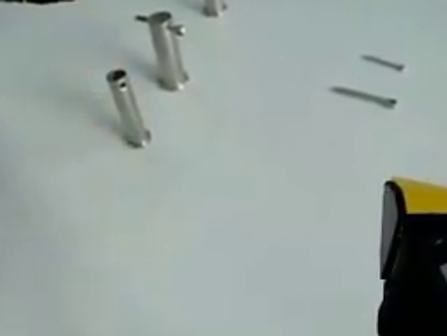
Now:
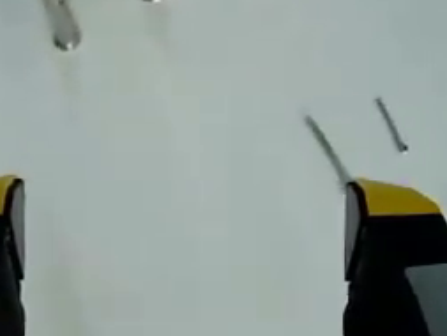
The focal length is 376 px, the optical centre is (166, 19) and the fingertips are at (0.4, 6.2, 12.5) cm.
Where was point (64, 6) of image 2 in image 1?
[134, 104]
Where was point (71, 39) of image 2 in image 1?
[144, 137]
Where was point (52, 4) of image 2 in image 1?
[126, 104]
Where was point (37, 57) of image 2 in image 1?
[126, 157]
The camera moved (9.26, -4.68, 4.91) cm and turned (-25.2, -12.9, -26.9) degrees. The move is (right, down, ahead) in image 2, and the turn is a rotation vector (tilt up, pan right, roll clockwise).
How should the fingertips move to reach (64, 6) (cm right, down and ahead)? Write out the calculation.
Match in image 1: (134, 104)
Lens distortion: small
Without the rotation = (134, 104) rotated by (25.2, 12.9, 26.9) degrees = (221, -62)
Disparity in x = 221 - 64 = 157 px
Pixels from centre = 221 - 166 = 55 px
Depth = (focal length * move right - pixels from centre * move ahead) / disparity = (376 * 9.26 - 55 * 4.91) / 157 = (3481.76 - 270.05) / 157 = 3211.71 / 157 = 20.5 cm
Right of the camera: about -5.7 cm
Down from the camera: about -0.7 cm
From the fingertips = (right, down, depth) - fingertips = (-5.7, -0.7, 20.5) - (0.4, 6.2, 12.5) = (-6.1, -6.9, 8.0) cm
Would closing now pinch that exact spot? no
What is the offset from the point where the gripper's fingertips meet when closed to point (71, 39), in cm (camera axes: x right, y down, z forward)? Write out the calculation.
Match in image 1: (144, 137)
Lens distortion: small
Without the rotation = (144, 137) rotated by (25.2, 12.9, 26.9) degrees = (215, -29)
Disparity in x = 215 - 71 = 144 px
Pixels from centre = 215 - 166 = 49 px
Depth = (focal length * move right - pixels from centre * move ahead) / disparity = (376 * 9.26 - 49 * 4.91) / 144 = (3481.76 - 240.59) / 144 = 3241.17 / 144 = 22.5 cm
Right of the camera: about -5.8 cm
Down from the camera: about 1.3 cm
From the fingertips = (right, down, depth) - fingertips = (-5.8, 1.3, 22.5) - (0.4, 6.2, 12.5) = (-6.2, -4.9, 10.0) cm
Would closing now pinch that exact spot? no
